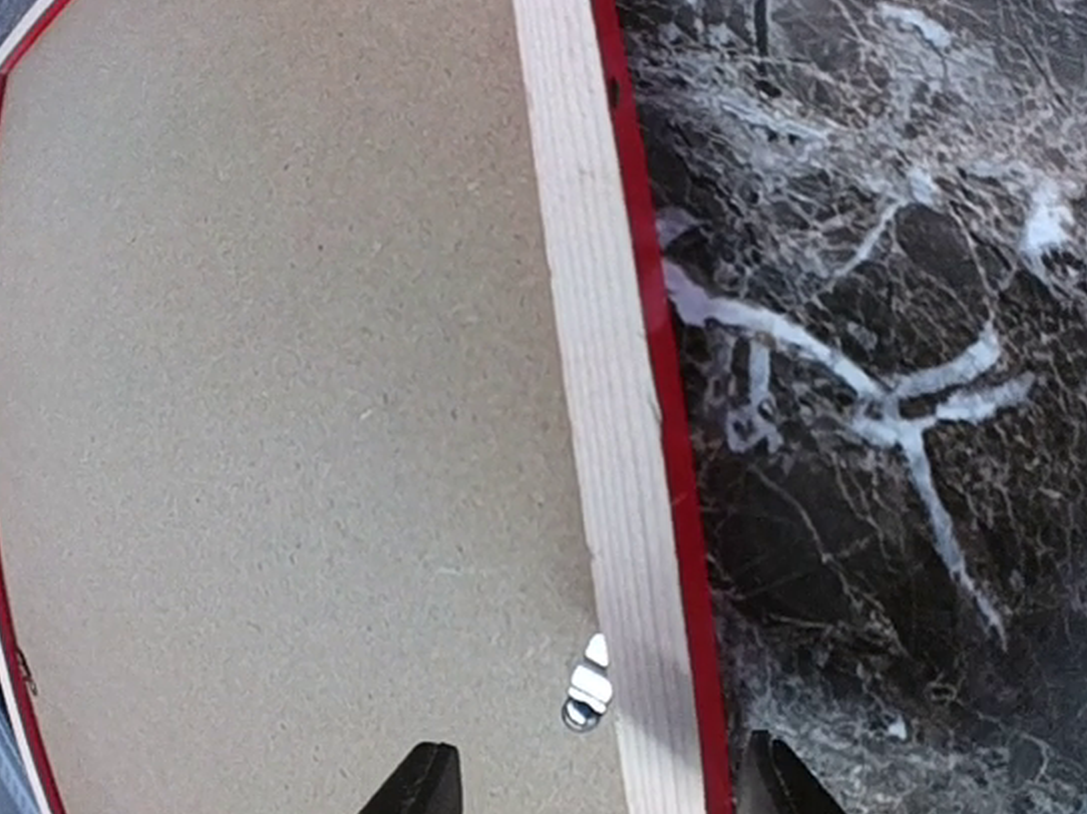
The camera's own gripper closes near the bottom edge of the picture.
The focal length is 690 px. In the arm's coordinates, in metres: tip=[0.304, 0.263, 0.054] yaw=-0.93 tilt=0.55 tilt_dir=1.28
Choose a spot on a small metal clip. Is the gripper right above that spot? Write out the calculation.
Small metal clip: pixel (586, 704)
Where the gripper would land: (646, 714)
Offset right in the image ≈ -0.015 m
Offset up in the image ≈ -0.003 m
Image right, in the arm's axes = (cos(yaw), sin(yaw)) = (cos(-0.93), sin(-0.93)) = (0.598, -0.802)
Image up, in the arm's axes = (-sin(yaw), cos(yaw)) = (0.802, 0.598)
Move = offset right * image right + offset up * image up = -0.015 * (0.598, -0.802) + (-0.003) * (0.802, 0.598) = (-0.011, 0.010) m
Target = tip + move = (0.304, 0.263) + (-0.011, 0.010) = (0.293, 0.273) m
Distance to move = sqrt((-0.011)^2 + 0.010^2) = 0.015 m
Lined up (within 0.02 m)? 0.015 < 0.02, so yes
